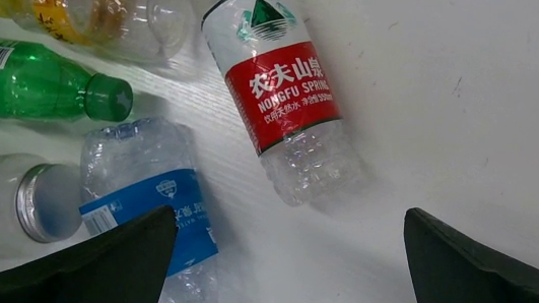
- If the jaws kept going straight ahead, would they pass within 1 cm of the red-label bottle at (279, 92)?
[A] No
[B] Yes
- A
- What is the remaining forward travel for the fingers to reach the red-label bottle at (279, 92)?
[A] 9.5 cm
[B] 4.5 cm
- A
